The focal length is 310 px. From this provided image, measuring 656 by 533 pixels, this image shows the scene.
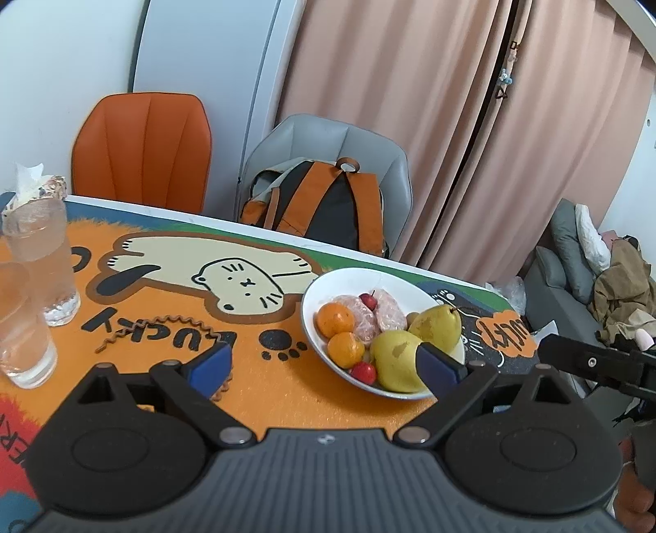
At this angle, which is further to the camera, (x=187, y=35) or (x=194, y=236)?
(x=187, y=35)

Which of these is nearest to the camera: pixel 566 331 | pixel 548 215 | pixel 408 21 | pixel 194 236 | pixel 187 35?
pixel 194 236

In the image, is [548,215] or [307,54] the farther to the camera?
[548,215]

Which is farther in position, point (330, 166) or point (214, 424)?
point (330, 166)

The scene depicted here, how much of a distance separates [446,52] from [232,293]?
151.2cm

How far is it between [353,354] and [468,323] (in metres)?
0.26

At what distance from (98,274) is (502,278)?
224.4 centimetres

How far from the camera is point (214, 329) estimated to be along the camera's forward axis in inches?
12.60

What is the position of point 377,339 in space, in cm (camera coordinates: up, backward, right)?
(-6.9, -30.7, 5.4)

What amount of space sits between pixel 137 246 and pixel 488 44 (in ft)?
5.56

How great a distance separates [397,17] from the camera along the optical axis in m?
1.04

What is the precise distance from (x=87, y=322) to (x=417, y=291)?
1.411 ft

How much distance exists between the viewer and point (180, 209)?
3.068ft

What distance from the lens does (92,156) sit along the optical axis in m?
0.69

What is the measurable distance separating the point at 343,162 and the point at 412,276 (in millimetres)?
389

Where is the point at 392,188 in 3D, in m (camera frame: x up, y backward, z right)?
(0.232, -0.808, 0.187)

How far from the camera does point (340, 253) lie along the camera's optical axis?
524mm

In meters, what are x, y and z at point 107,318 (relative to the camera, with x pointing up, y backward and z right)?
(-0.052, -0.278, -0.246)

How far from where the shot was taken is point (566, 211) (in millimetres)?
1633

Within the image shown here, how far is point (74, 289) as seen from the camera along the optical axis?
25.8 centimetres

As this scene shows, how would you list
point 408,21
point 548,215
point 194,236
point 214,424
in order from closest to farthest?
point 214,424 < point 194,236 < point 408,21 < point 548,215

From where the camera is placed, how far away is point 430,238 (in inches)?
68.22

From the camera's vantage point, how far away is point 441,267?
1.83 meters
